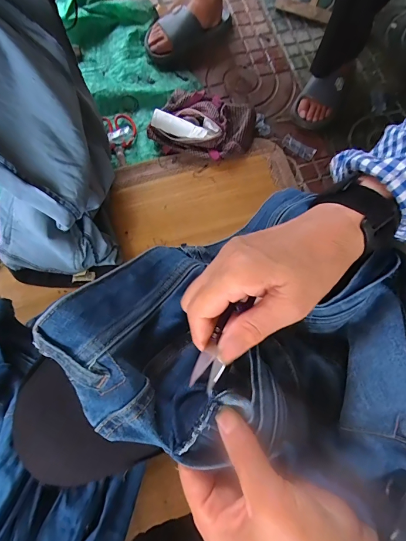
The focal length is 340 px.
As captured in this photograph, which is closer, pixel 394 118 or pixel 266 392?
pixel 266 392

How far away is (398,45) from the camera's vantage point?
3.157 feet

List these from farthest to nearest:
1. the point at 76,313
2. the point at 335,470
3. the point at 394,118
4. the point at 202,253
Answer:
the point at 394,118, the point at 202,253, the point at 335,470, the point at 76,313

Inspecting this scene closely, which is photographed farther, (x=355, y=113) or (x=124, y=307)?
(x=355, y=113)

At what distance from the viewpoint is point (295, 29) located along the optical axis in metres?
0.953

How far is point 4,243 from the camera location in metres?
0.677

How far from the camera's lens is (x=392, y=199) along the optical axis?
0.230 metres

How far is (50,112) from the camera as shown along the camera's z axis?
552mm

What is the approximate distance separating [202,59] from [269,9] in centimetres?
27.7

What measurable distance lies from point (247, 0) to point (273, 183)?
1.765 feet

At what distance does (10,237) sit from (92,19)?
25.52 inches

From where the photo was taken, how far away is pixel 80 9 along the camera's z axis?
88.2cm

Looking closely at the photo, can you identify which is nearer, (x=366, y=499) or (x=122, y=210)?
(x=366, y=499)

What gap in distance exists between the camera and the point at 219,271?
0.220m

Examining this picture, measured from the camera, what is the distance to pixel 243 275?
0.212 metres

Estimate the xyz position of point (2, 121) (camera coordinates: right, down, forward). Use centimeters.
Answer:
(-30.7, -22.7, 51.7)

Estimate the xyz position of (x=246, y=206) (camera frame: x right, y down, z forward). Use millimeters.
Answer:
(107, -156, 827)

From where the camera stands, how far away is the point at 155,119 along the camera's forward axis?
805 millimetres

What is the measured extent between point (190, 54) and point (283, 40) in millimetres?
277

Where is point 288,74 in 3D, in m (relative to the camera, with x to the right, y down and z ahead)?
(0.227, -0.523, 0.902)

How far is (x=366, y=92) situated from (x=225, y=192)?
500 mm

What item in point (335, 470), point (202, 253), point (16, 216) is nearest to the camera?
point (335, 470)

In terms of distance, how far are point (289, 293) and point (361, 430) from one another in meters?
0.111
